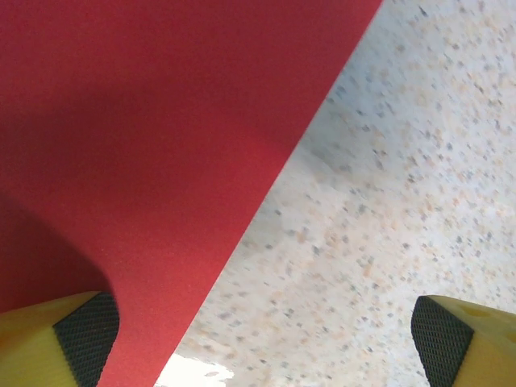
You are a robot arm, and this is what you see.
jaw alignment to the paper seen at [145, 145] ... left 3.2 centimetres, then up 4.5 centimetres
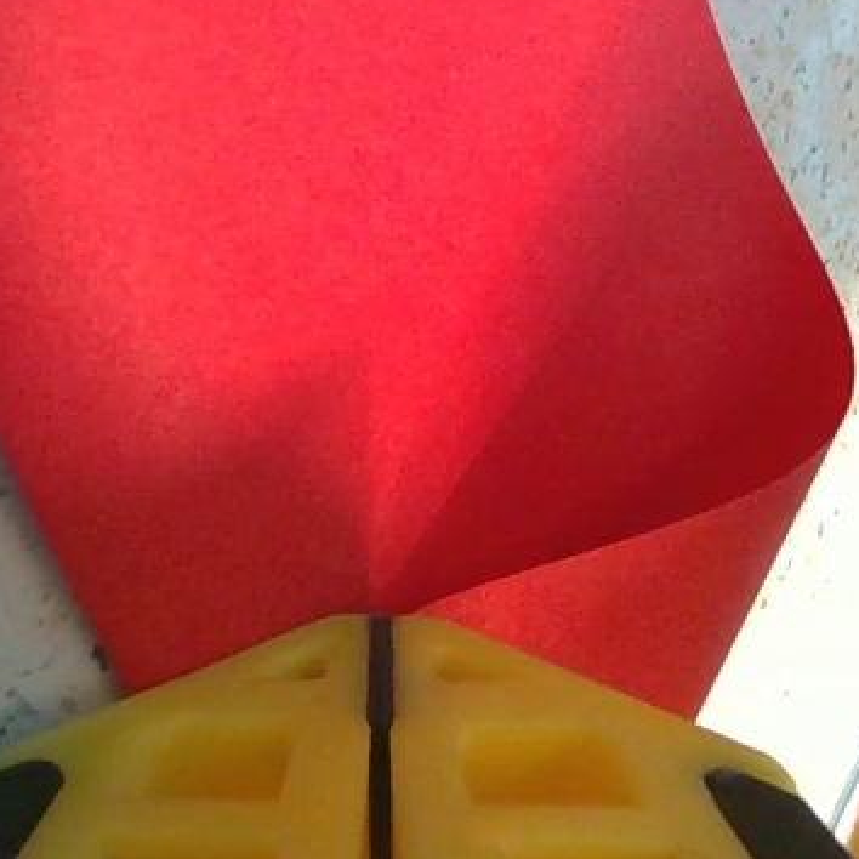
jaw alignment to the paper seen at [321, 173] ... left 0.6 centimetres, then up 4.7 centimetres
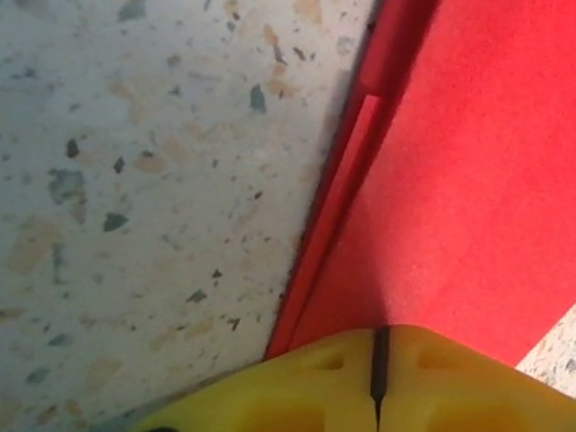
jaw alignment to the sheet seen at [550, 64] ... right 2.6 centimetres, then up 3.7 centimetres
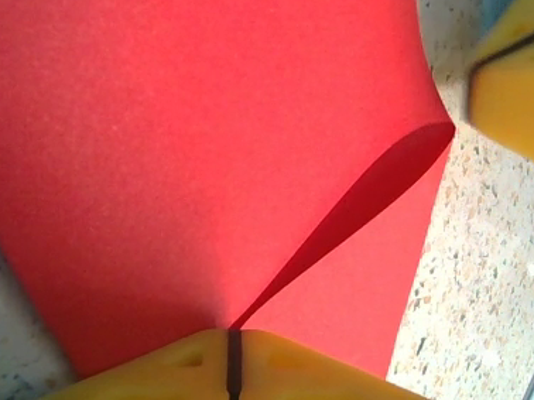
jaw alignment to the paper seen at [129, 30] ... left 1.4 centimetres, then up 5.5 centimetres
